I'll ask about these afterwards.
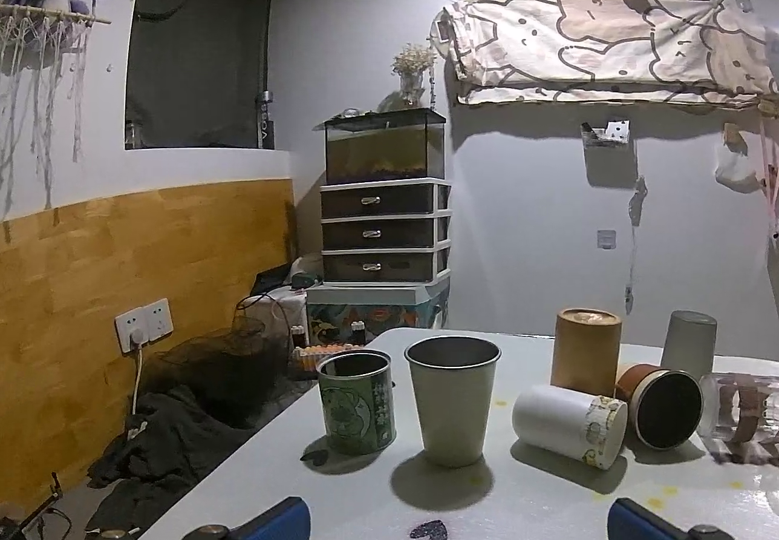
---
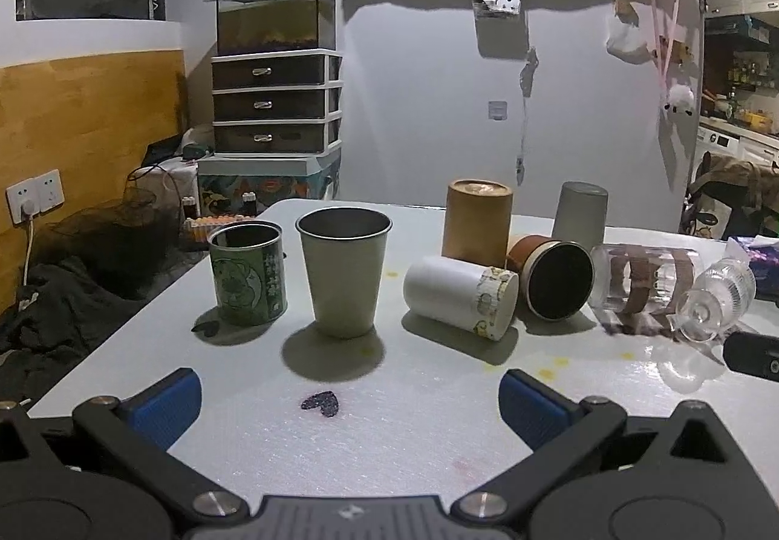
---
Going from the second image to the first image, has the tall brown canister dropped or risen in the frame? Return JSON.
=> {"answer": "dropped"}
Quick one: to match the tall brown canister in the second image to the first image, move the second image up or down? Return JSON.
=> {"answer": "down"}
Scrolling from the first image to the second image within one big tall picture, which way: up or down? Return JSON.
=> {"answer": "down"}
